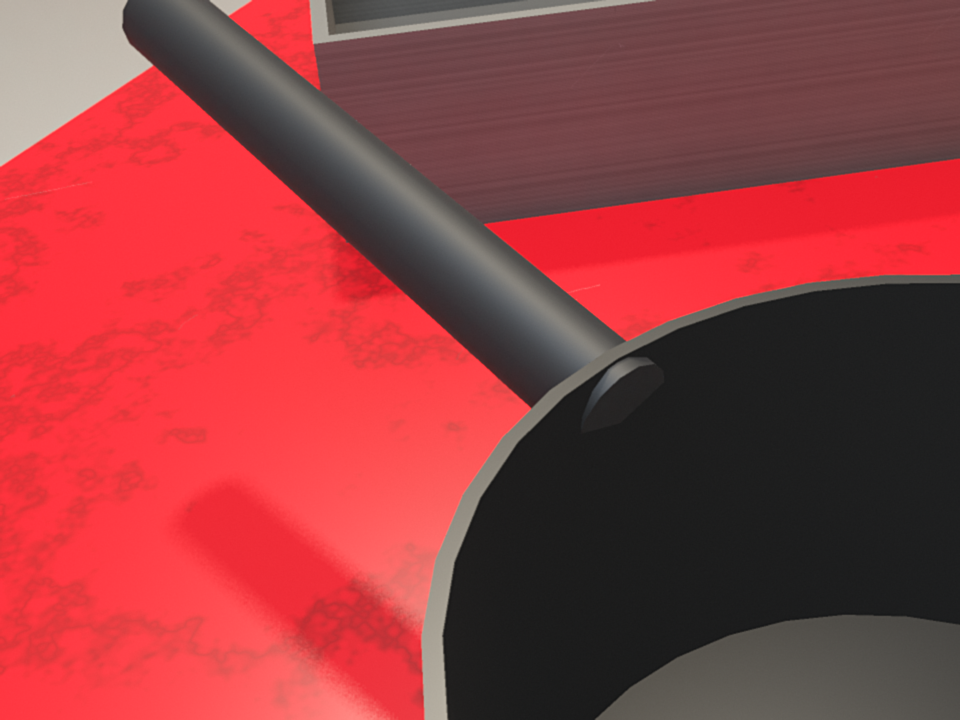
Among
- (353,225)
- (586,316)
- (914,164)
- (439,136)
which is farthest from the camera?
(914,164)

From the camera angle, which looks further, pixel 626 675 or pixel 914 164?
pixel 914 164

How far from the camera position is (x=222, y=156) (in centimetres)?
50.9

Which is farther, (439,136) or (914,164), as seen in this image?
(914,164)

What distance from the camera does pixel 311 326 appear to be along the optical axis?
41.0cm

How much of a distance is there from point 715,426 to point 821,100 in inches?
8.94

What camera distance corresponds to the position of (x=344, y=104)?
1.370 ft

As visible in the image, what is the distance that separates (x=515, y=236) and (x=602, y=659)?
0.207 metres

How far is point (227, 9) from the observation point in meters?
3.209

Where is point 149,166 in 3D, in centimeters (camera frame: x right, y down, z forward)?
(-13.3, -7.8, 50.7)

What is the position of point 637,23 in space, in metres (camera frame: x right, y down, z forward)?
(0.052, -0.110, 0.415)

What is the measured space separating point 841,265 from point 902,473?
16.0 cm

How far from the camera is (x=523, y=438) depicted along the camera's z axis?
0.700 feet

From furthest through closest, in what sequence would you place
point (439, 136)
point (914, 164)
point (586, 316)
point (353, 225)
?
point (914, 164), point (439, 136), point (353, 225), point (586, 316)

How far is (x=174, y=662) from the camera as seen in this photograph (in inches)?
11.91

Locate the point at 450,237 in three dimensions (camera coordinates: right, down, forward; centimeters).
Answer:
(-0.6, -2.4, 25.2)

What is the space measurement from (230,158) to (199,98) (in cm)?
21.1

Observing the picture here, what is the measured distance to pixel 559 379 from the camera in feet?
0.758

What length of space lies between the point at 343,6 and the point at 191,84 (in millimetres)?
313

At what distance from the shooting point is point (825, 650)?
286 mm

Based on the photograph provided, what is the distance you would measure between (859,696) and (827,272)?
173 mm

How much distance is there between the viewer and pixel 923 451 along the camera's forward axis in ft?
0.863
